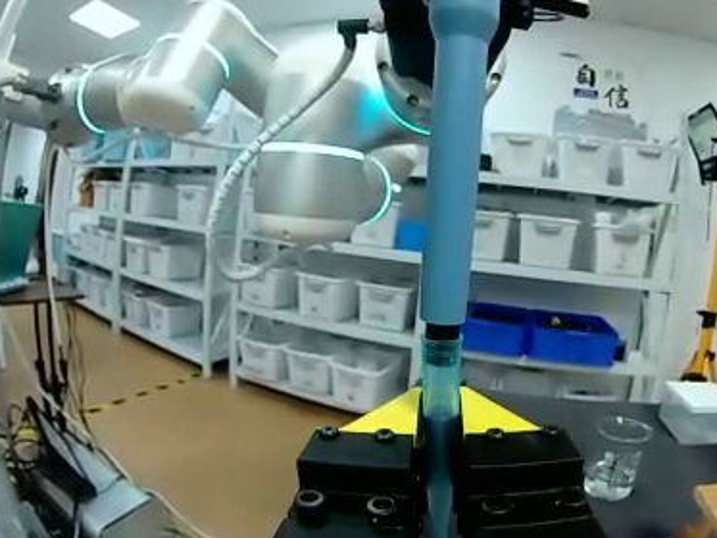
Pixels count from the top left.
What depth would a depth sensor at the camera report for the surface at (650, 408) (cm)? Roughly is fine. Return JSON.

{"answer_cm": 56}

distance camera the surface at (223, 293)
In cm, please. Roughly is fine. Return JSON.

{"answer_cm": 268}

Quick one: depth of the surface at (477, 298) (cm)? Roughly is fine. Return JSON.

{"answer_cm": 234}

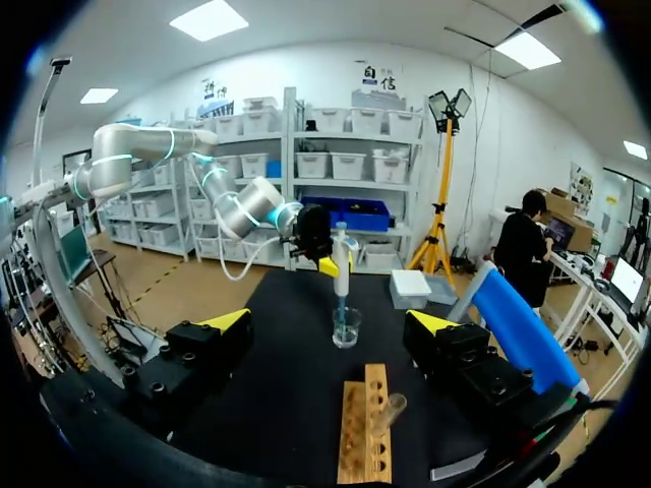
What depth would a depth sensor at the camera report for the surface at (276, 313) (cm)? Roughly is fine. Return JSON.

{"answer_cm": 57}

distance camera the surface at (458, 158)
In cm, please. Roughly is fine. Return JSON.

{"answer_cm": 200}

Quick one: depth of the surface at (454, 217) (cm)? Roughly is fine. Return JSON.

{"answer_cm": 224}

